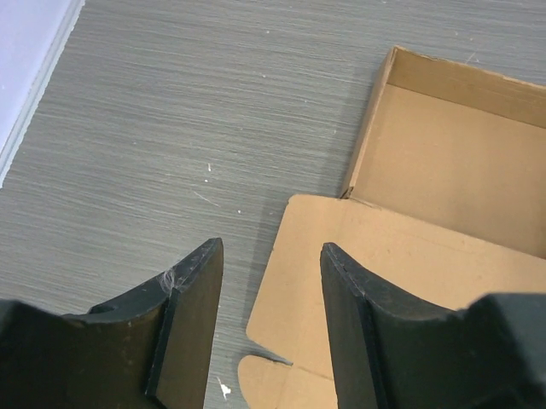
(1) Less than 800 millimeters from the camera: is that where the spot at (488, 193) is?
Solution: yes
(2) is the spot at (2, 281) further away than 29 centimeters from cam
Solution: yes
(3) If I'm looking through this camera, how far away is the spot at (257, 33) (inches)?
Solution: about 18.0 inches
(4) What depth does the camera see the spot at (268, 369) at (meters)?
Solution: about 0.342 meters
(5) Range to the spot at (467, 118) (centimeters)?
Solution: about 41.9 centimeters
